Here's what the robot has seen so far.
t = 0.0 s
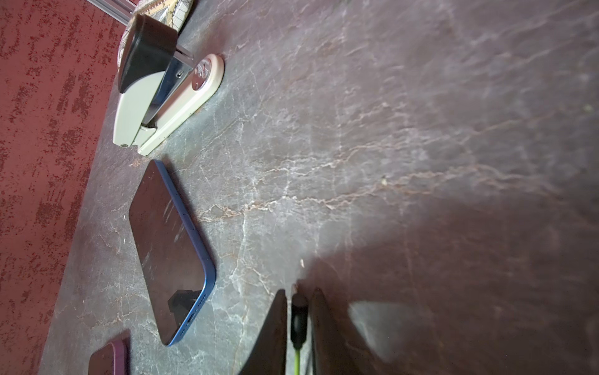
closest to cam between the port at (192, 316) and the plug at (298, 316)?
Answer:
The plug
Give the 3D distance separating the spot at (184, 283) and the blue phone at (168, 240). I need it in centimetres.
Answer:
3.9 centimeters
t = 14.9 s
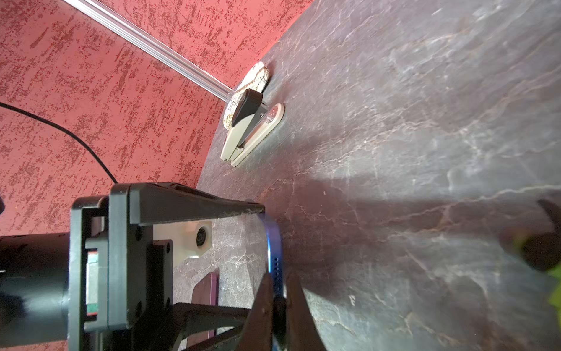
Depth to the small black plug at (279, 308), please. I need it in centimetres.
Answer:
8.0 centimeters
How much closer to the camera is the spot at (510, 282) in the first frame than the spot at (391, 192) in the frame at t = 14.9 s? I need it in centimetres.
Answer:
7.4 centimeters
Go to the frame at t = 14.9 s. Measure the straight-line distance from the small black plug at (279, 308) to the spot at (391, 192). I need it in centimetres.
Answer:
10.5 centimeters
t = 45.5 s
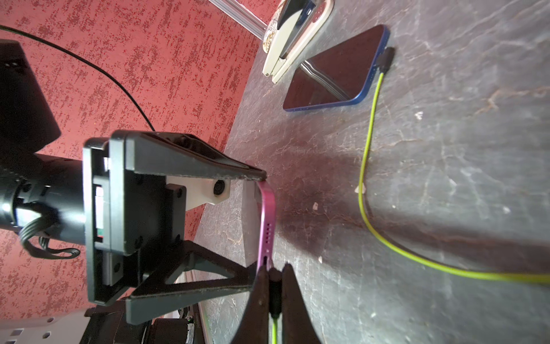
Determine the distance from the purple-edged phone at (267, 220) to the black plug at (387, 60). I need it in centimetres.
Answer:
15.9 centimeters
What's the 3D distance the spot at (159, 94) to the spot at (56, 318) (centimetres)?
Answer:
50.3 centimeters
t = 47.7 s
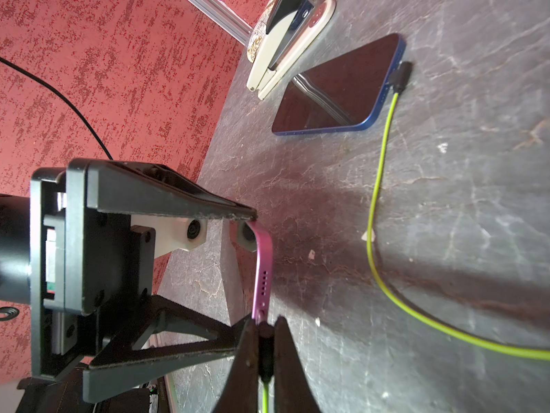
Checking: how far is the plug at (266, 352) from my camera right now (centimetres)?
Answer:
8.2 centimeters
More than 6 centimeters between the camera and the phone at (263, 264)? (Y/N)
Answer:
Y
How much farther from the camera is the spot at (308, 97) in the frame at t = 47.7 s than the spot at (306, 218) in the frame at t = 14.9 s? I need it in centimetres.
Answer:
5.0 centimeters
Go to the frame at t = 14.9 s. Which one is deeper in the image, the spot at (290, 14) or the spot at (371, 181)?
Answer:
The spot at (290, 14)
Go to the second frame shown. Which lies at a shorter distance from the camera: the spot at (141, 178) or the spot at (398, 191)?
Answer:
The spot at (398, 191)
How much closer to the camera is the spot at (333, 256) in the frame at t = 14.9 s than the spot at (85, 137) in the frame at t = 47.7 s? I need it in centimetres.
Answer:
33.5 centimeters
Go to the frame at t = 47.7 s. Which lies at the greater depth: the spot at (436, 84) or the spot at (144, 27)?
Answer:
The spot at (144, 27)
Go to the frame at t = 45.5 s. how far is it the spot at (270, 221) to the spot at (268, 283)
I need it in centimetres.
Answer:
2.8 centimeters
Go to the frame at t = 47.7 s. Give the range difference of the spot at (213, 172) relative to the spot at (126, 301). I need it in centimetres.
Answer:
34.0 centimeters
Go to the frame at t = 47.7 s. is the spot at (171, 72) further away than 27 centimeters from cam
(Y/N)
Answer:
Y
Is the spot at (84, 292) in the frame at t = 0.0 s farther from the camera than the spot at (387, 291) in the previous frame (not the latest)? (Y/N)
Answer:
Y
